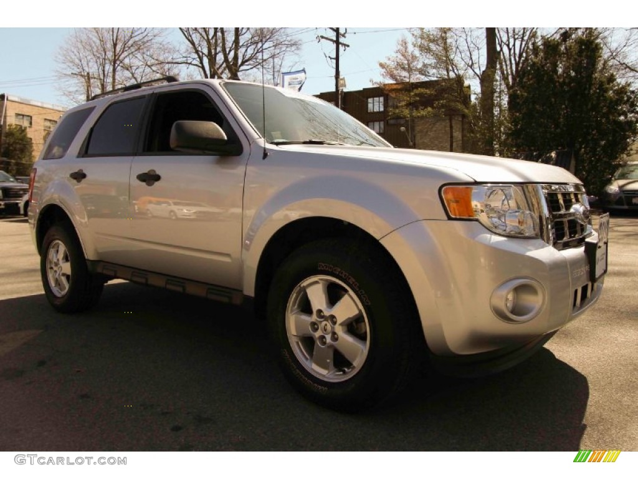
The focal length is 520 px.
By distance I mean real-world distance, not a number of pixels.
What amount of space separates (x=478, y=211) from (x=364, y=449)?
1133 mm

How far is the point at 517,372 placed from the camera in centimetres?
306

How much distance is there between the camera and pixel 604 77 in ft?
54.5

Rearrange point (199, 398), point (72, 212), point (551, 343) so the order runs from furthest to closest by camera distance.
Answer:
point (72, 212), point (551, 343), point (199, 398)

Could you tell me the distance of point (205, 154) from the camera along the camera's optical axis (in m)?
3.14

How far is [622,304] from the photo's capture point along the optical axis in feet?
14.8

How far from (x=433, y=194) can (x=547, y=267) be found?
1.89 feet

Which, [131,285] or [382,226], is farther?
[131,285]

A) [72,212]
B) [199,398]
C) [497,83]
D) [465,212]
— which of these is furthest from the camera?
[497,83]

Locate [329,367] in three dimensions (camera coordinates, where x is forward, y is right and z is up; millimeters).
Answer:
(2611, 55, -649)

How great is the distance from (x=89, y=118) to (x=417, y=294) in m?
3.44

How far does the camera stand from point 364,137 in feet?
12.5

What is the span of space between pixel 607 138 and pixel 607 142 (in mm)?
151

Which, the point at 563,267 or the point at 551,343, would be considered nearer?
the point at 563,267

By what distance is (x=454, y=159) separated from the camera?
2514 millimetres

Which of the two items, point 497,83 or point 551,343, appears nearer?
point 551,343

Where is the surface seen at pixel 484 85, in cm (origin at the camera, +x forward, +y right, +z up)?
(2056, 660, 616)

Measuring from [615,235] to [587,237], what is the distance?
8.29m

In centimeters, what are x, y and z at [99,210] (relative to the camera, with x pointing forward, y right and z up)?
(395, -169, 22)

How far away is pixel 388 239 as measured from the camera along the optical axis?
2314 millimetres

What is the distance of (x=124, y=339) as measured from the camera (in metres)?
3.76

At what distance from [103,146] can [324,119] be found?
1817 millimetres

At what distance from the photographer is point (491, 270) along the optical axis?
2.14 metres
